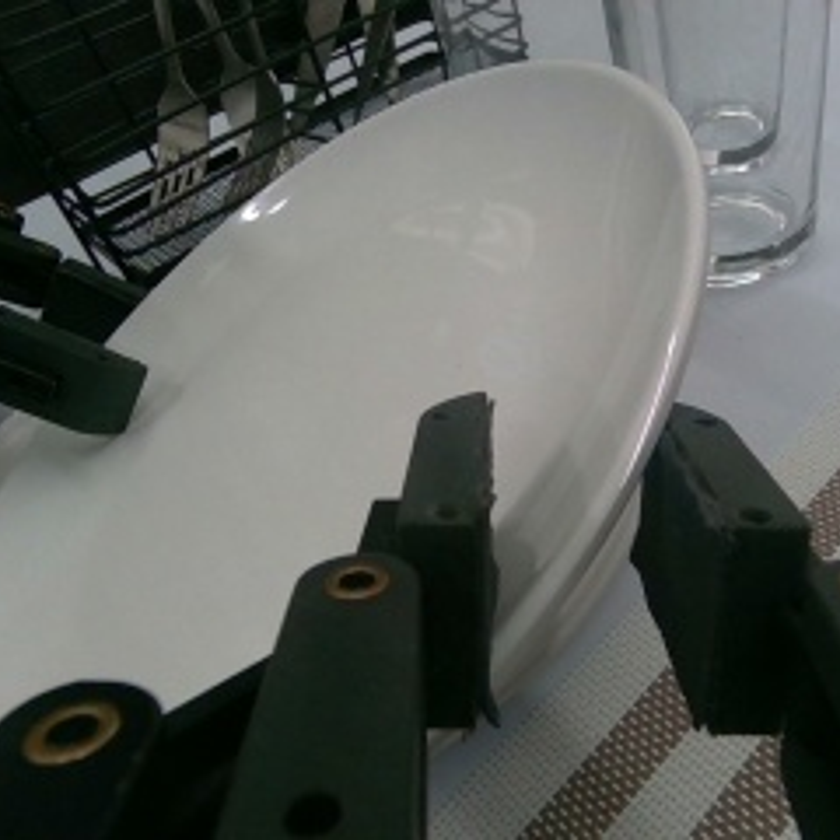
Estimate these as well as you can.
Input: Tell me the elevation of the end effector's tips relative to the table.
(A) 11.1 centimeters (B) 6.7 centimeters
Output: (B)
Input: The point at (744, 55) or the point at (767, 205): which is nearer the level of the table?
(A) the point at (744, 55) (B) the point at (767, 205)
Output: (B)
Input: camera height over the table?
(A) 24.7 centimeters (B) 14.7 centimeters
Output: (B)
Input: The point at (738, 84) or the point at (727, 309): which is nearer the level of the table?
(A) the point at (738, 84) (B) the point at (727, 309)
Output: (B)
